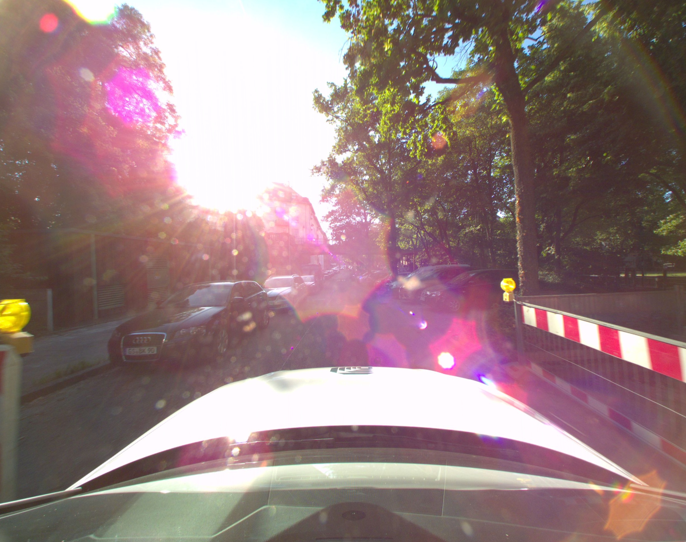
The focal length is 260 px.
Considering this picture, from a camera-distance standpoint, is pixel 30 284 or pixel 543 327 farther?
pixel 30 284

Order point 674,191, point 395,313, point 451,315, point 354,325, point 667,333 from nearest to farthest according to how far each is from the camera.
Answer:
point 667,333, point 354,325, point 451,315, point 395,313, point 674,191

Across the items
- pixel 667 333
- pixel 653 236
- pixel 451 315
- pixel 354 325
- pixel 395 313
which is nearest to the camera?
pixel 667 333

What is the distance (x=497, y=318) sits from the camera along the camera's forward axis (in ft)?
15.2

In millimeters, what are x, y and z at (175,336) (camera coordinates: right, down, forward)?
(-2727, 1054, 4271)

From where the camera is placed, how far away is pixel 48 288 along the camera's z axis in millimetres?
7852

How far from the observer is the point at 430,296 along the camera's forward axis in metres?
9.28

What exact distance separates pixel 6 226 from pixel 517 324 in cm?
1037

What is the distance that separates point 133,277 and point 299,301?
20.7ft

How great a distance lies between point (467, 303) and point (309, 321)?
550 centimetres

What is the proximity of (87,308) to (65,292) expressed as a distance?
2.28 ft

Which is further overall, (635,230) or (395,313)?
(635,230)

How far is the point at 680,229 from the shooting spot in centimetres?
3085

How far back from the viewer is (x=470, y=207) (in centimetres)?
1737

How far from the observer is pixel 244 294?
6362 millimetres

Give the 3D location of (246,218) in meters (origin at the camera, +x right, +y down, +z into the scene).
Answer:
(-7.67, -4.15, 20.83)

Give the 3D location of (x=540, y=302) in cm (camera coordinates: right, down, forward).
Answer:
(283, 45, 363)

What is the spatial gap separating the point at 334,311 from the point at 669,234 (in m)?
56.0

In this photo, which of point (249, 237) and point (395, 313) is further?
point (249, 237)

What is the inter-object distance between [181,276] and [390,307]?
10.1 m

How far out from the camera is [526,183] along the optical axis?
4.54 m

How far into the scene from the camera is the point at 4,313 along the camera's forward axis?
19.2ft

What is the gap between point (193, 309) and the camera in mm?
4915
